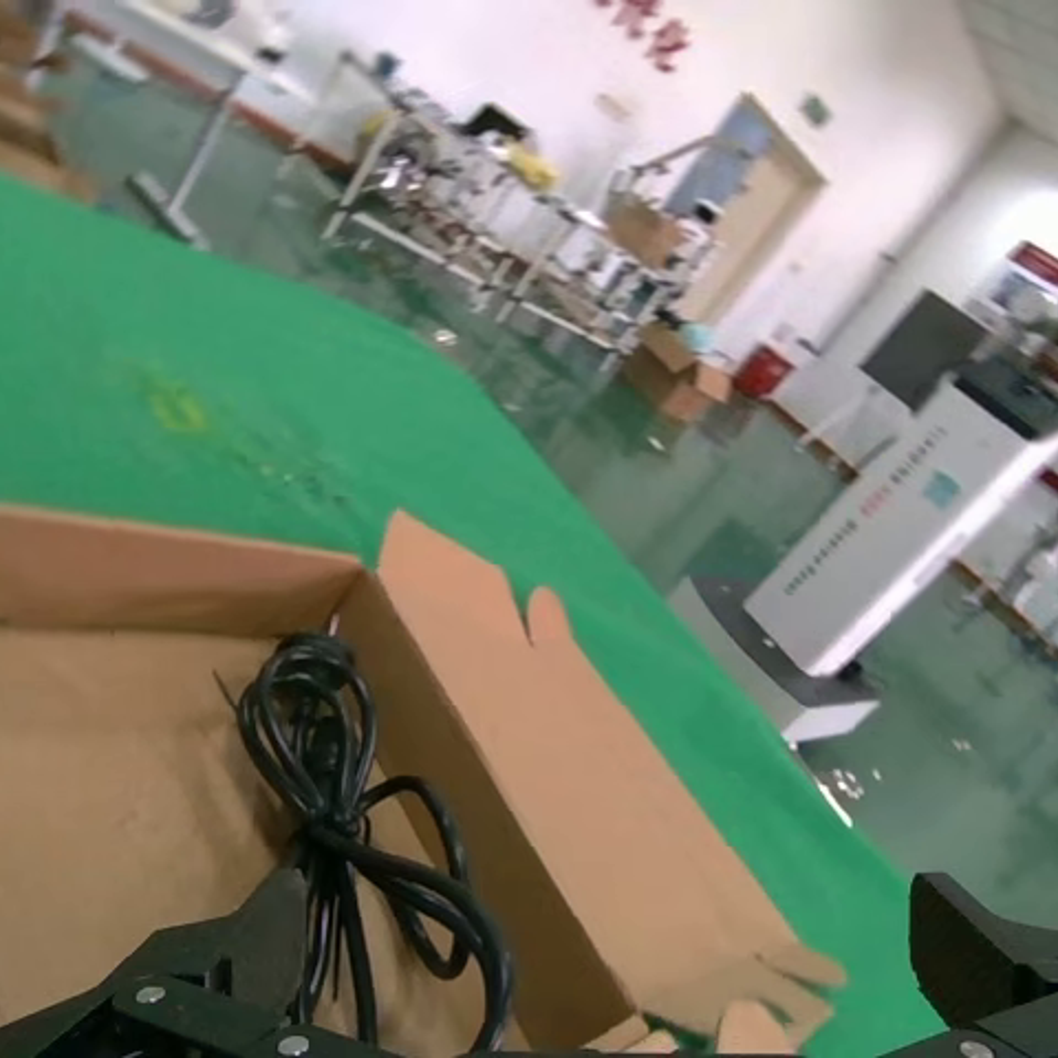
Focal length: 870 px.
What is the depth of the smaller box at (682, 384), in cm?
562.7
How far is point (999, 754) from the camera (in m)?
3.876
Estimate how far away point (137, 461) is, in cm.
48.0
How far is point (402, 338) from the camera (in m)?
0.931
